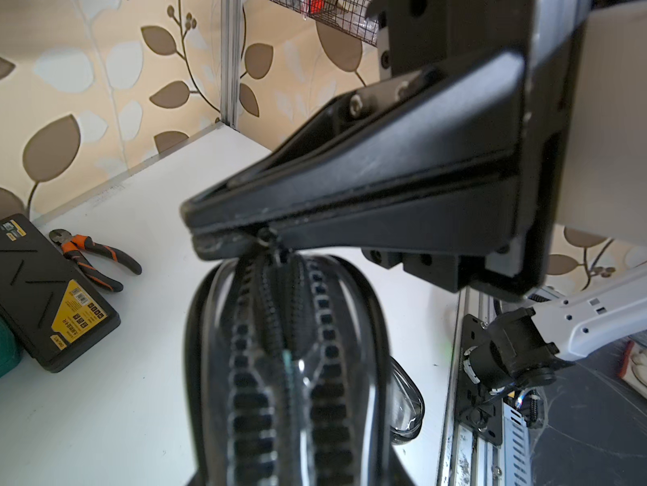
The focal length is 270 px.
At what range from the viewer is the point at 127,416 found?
30.8 cm

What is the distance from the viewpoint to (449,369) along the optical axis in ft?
1.567

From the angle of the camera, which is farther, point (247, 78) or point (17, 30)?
point (247, 78)

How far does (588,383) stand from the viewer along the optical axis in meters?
0.542

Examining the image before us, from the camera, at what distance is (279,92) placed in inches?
26.99

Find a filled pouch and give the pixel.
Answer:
(288,357)

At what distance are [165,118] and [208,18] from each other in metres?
0.223

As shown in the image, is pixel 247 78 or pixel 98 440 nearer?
pixel 98 440

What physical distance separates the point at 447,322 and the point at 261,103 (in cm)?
66.7

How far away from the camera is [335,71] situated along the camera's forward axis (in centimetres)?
60.6

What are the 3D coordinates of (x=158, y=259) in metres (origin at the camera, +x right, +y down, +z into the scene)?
(-0.280, 0.026, 0.436)

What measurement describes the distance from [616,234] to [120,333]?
18.54 inches

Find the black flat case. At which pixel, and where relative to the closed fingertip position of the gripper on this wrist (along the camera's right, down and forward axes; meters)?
(32, 290), offset (-0.381, 0.009, 0.235)

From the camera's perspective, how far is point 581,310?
363 millimetres

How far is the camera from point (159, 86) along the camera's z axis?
536 mm

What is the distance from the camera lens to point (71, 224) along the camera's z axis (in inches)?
16.76

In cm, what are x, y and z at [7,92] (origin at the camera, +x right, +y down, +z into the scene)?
(-42.8, -19.1, 33.1)

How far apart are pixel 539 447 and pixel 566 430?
0.073 m

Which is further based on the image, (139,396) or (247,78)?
(247,78)
